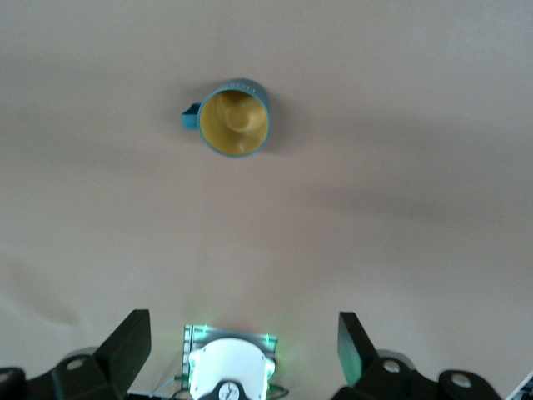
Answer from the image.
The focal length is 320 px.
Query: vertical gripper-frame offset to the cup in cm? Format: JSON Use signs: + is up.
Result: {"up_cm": 14.4}
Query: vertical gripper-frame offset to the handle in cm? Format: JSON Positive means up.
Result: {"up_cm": 13.3}
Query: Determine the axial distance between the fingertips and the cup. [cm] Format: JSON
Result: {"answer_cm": 31.1}
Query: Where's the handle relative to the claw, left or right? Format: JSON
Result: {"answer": "left"}
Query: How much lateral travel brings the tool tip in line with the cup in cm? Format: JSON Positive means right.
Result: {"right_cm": -3.8}
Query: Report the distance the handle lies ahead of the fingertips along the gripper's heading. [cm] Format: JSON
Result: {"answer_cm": 23.0}
